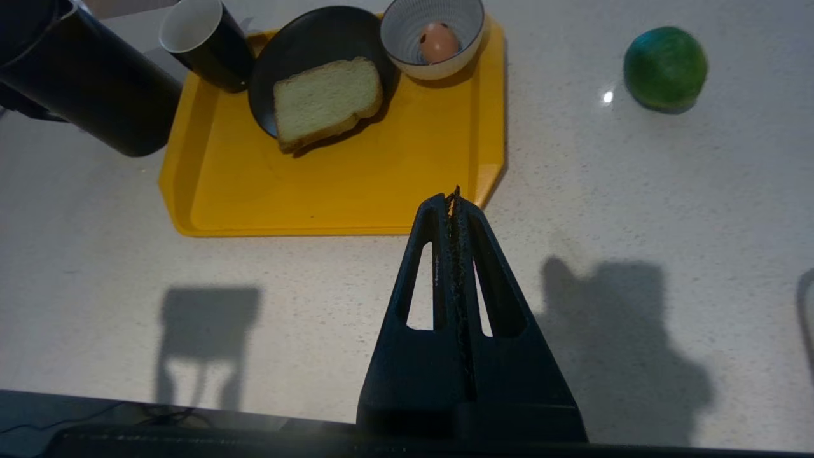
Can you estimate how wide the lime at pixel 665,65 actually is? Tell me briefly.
Close to 3 in.
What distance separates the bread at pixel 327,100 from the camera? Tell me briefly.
That's 19 in.
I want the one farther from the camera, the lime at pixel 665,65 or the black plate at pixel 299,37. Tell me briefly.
The black plate is deeper.
